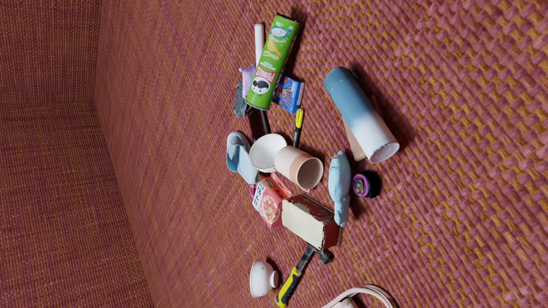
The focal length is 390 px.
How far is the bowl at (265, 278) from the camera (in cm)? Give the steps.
Edge pixels: (257, 259), (257, 297)
Physical size across the view ≈ 11.7 cm
Apparent size = 297 − 259 = 38 px
Distance from the camera = focal length × physical size ÷ apparent size = 390 × 11.7 ÷ 38 = 120.1 cm
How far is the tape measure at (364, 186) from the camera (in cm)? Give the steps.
Edge pixels: (352, 184), (380, 184)
Physical size across the view ≈ 6.1 cm
Apparent size = 380 − 352 = 28 px
Distance from the camera = focal length × physical size ÷ apparent size = 390 × 6.1 ÷ 28 = 85.0 cm
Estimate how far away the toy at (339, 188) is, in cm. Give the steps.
Edge pixels: (341, 150), (340, 226)
Physical size across the view ≈ 17.0 cm
Apparent size = √((341 − 340)² + (226 − 150)²) = 76 px
Distance from the camera = focal length × physical size ÷ apparent size = 390 × 17.0 ÷ 76 = 87.2 cm
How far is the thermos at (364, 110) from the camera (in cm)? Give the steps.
Edge pixels: (330, 70), (386, 159)
Physical size across the view ≈ 21.3 cm
Apparent size = √((386 − 330)² + (159 − 70)²) = 105 px
Distance from the camera = focal length × physical size ÷ apparent size = 390 × 21.3 ÷ 105 = 79.1 cm
